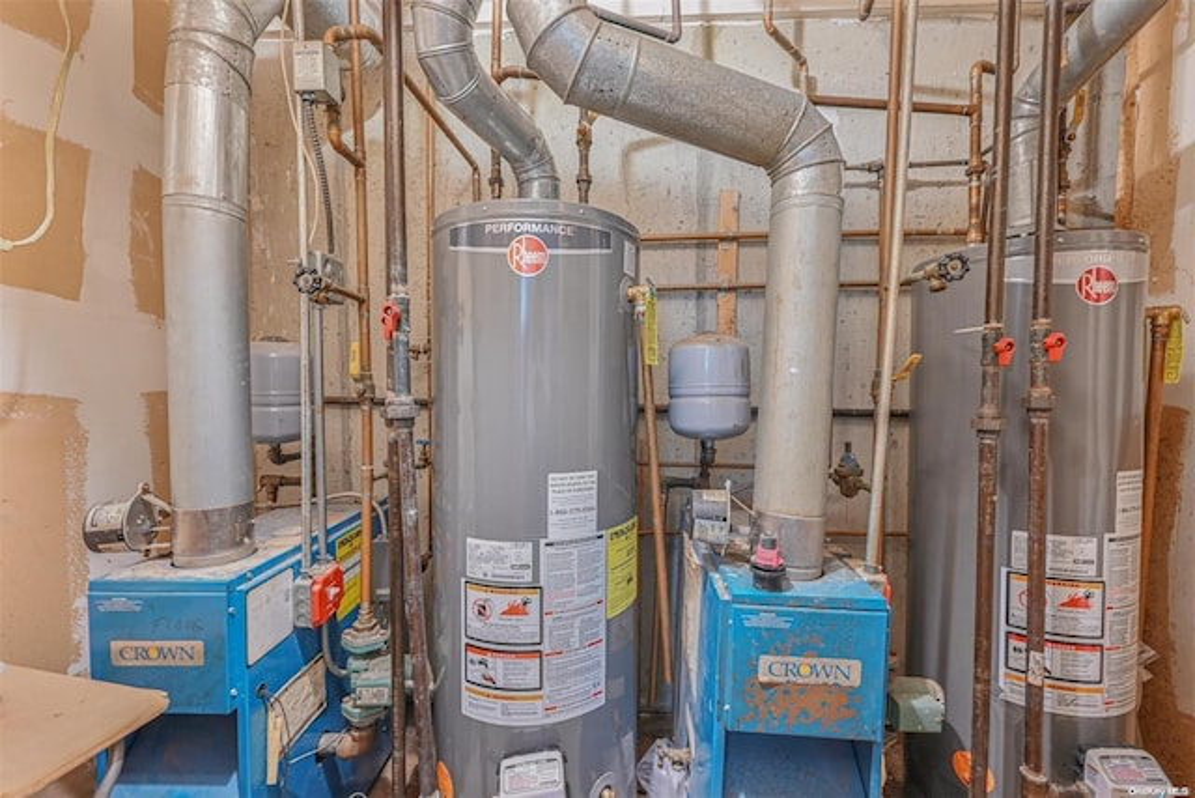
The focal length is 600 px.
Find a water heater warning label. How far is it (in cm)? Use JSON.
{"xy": [1078, 630], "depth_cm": 118.5}
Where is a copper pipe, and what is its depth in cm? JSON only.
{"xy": [428, 285], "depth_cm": 179.5}
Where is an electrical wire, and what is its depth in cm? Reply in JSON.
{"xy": [320, 172], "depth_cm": 136.9}
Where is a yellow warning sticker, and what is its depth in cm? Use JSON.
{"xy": [622, 567], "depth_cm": 129.0}
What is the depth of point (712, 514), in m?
1.268
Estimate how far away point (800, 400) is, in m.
1.183
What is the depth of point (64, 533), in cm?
136.4
